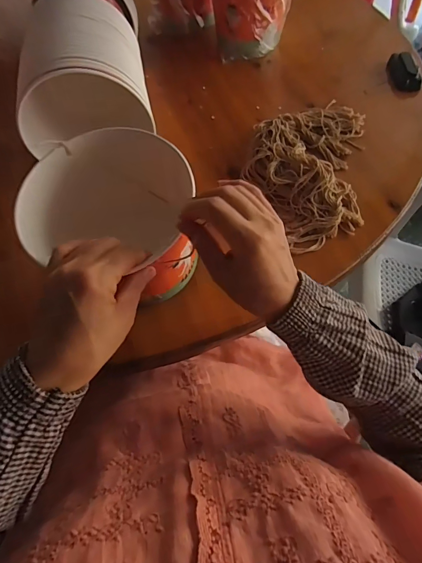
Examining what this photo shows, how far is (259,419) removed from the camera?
1.200 ft

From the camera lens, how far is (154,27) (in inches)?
29.68

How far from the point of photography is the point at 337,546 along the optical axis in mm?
216

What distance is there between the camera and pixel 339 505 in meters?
0.240

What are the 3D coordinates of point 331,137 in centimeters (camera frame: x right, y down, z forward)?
(20.5, -24.3, 55.6)

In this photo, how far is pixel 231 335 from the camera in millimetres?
407

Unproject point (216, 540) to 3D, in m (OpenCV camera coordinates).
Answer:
(0.005, 0.164, 0.227)

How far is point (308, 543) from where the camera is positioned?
0.713 feet

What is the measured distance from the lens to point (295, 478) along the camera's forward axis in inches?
10.20

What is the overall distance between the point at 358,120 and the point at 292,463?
0.543 meters

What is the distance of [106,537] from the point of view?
232mm

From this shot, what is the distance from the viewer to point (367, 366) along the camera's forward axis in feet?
0.975

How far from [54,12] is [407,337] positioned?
83.3 cm

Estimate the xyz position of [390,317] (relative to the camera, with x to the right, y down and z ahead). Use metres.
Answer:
(0.425, 0.083, 0.783)

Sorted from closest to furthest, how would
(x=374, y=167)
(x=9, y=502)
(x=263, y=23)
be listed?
(x=9, y=502) → (x=374, y=167) → (x=263, y=23)

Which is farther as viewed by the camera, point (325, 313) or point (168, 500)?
point (325, 313)

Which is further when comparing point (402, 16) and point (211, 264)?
point (402, 16)

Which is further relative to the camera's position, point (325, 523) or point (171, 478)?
point (171, 478)

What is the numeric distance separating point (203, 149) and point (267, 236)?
1.184 ft

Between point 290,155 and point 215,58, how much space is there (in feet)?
1.152

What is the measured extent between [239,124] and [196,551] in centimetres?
58.2

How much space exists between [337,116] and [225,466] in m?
0.550

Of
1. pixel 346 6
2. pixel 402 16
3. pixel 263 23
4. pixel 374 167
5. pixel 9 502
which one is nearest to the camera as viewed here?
pixel 9 502
